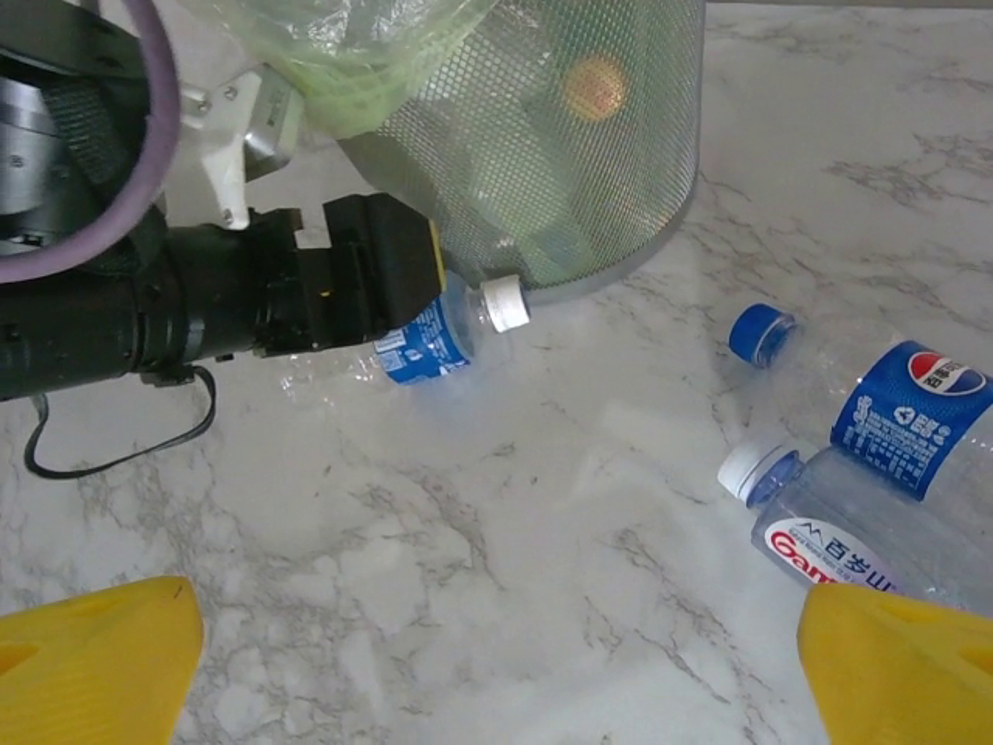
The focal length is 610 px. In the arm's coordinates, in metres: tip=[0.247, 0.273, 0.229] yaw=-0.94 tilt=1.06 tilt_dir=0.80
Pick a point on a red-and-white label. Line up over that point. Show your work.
Red-and-white label: pixel (818, 550)
Spot straight below the gripper: (650, 732)
Error right in the picture ≈ 0.077 m
Error up in the picture ≈ 0.056 m
Picture right, in the arm's axes = (cos(yaw), sin(yaw)) = (cos(-0.94), sin(-0.94)) = (0.590, -0.808)
Picture up, in the arm's axes = (-sin(yaw), cos(yaw)) = (0.808, 0.590)
Move = error right × picture right + error up × picture up = 0.077 × (0.590, -0.808) + 0.056 × (0.808, 0.590) = (0.091, -0.029) m
Goal = tip + move = (0.247, 0.273) + (0.091, -0.029) = (0.338, 0.244) m
Distance to move = √(0.091² + (-0.029)²) = 0.096 m
Lined up before moving (within 0.02 m)? 0.096 ≥ 0.02, so no
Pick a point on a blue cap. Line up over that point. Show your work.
Blue cap: pixel (764, 326)
Spot straight below the gripper: (650, 732)
Error right in the picture ≈ 0.083 m
Error up in the picture ≈ 0.172 m
Picture right, in the arm's axes = (cos(yaw), sin(yaw)) = (cos(-0.94), sin(-0.94)) = (0.590, -0.808)
Picture up, in the arm's axes = (-sin(yaw), cos(yaw)) = (0.808, 0.590)
Move = error right × picture right + error up × picture up = 0.083 × (0.590, -0.808) + 0.172 × (0.808, 0.590) = (0.188, 0.034) m
Goal = tip + move = (0.247, 0.273) + (0.188, 0.034) = (0.435, 0.307) m
Distance to move = √(0.188² + 0.034²) = 0.191 m
Lined up before moving (within 0.02 m)? 0.191 ≥ 0.02, so no
